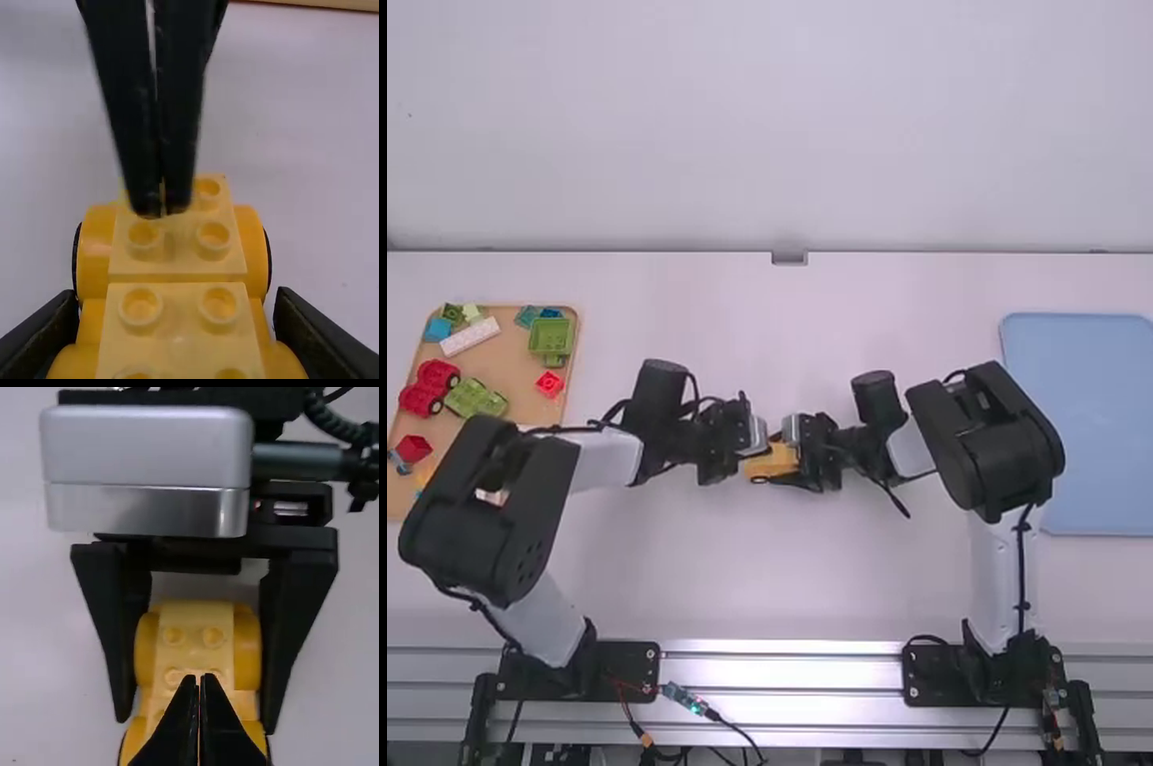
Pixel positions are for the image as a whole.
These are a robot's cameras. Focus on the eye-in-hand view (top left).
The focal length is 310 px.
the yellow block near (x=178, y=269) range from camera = 3 in.
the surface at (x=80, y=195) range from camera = 6 in.
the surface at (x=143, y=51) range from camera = 2 in.
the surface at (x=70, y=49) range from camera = 9 in.
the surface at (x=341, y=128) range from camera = 8 in.
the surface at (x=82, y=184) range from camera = 6 in.
